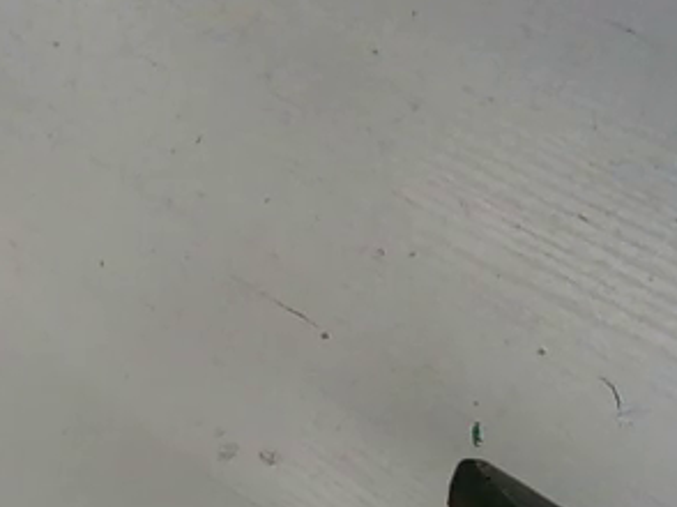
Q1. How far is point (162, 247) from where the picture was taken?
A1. 0.332 m.

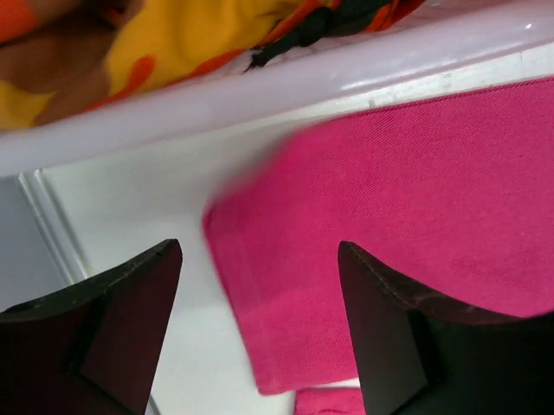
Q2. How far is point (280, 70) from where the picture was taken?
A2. 0.102 m.

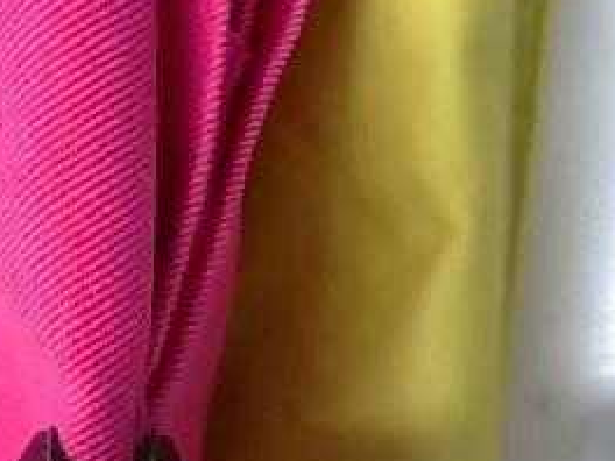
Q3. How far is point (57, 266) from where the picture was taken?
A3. 0.129 m.

